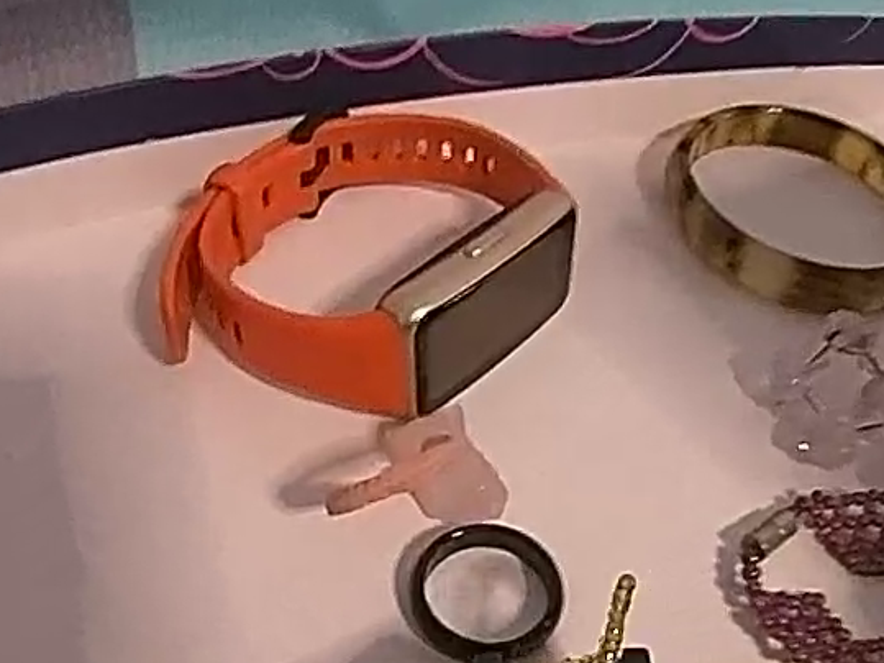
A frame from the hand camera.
**Estimate depth: the pink clip.**
6.2 inches

**Estimate depth: the orange smartwatch.**
6.2 inches

**Can the hand, opened 1.1 inches, get around the orange smartwatch?**
No

**Checking: how far is the orange smartwatch at (x=496, y=283) from the pink clip at (x=432, y=453)?**
1.1 inches

